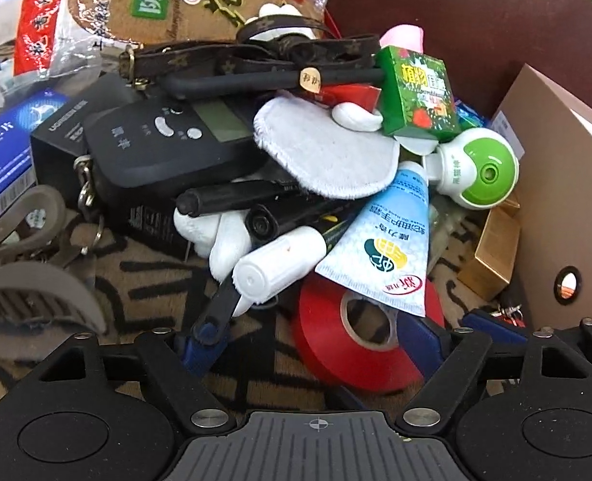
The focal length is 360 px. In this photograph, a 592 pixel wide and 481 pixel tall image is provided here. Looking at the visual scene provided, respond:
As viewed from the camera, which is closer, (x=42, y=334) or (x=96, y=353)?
(x=96, y=353)

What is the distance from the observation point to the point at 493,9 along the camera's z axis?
0.262 metres

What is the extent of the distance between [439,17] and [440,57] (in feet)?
0.143

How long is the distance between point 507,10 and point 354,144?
10.04 inches

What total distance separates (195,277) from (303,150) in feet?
0.264

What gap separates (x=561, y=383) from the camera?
0.059 metres

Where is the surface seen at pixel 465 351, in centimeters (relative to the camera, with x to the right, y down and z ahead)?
(4.4, 3.0, 8.4)

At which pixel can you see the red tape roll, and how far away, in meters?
[350,334], 0.155 meters

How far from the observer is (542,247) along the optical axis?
222mm

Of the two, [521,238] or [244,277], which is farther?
[521,238]

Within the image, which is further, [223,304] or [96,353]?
[223,304]

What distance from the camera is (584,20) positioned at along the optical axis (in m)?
0.235

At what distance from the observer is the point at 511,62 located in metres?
0.295

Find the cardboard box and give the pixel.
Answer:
(591, 213)

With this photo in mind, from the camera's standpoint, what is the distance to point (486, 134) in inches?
9.07

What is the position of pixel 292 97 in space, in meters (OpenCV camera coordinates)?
(-0.002, -0.079, 0.189)

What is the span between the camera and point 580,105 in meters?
0.291

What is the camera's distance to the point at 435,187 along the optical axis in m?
0.252

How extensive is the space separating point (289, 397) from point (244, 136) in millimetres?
116
